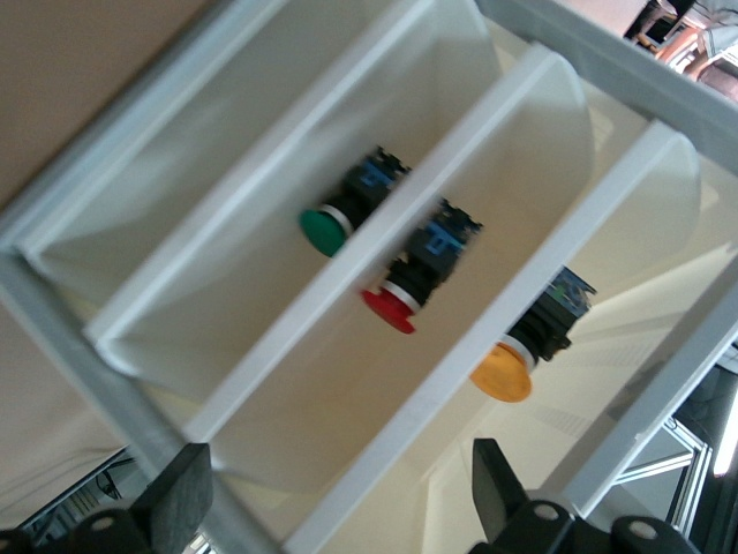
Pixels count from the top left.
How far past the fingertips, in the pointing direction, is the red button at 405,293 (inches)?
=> About 4.1 inches.
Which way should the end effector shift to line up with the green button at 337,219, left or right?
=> Left.
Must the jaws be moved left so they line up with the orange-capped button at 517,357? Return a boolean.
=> False
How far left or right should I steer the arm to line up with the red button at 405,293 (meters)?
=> Right by 0.029 meters.
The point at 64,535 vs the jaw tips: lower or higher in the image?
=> Lower.
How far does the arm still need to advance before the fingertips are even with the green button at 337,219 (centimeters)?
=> About 13.3 centimeters.
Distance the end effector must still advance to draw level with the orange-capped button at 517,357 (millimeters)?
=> About 56 millimeters.
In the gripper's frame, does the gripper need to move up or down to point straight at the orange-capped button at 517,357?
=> Up.
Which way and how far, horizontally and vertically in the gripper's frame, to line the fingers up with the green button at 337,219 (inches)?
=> Left by 0.5 inches, up by 3.6 inches.
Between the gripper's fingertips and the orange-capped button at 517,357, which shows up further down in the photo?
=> The gripper's fingertips.
